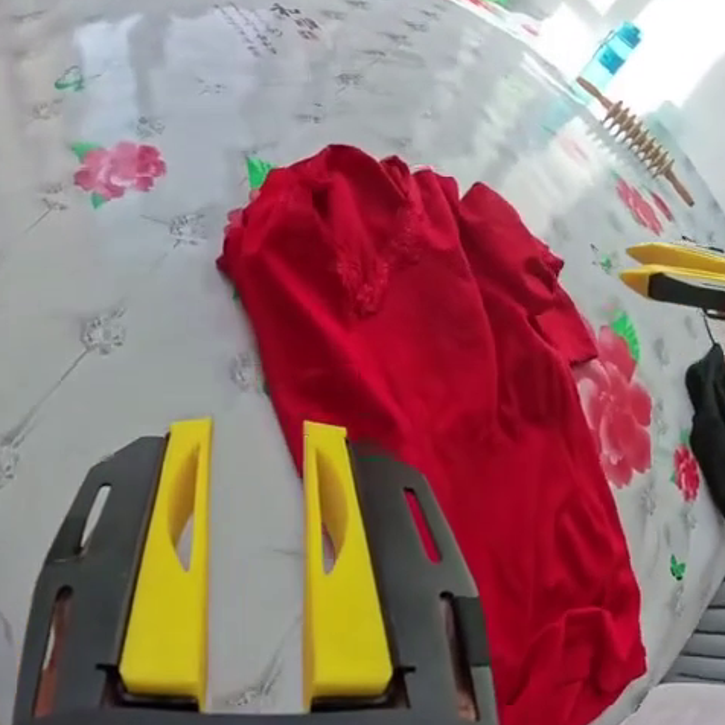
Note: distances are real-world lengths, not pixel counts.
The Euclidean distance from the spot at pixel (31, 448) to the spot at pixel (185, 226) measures 257 mm.
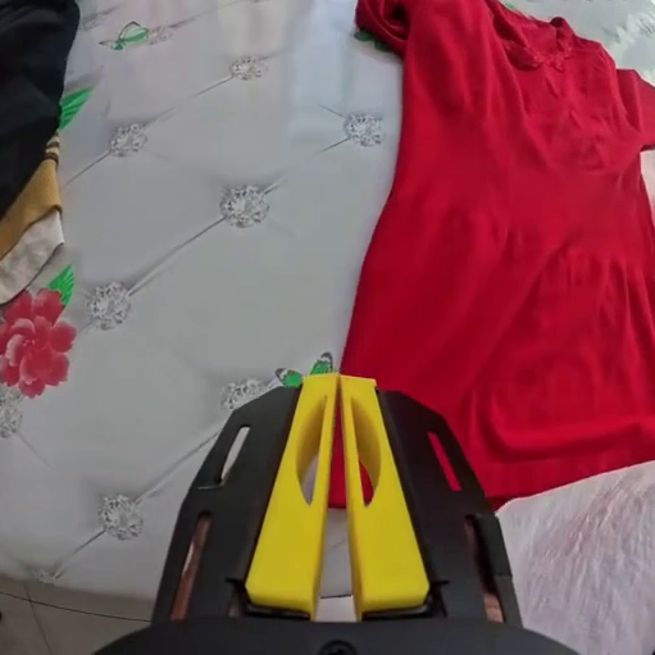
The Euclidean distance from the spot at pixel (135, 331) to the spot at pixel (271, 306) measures 114 mm.
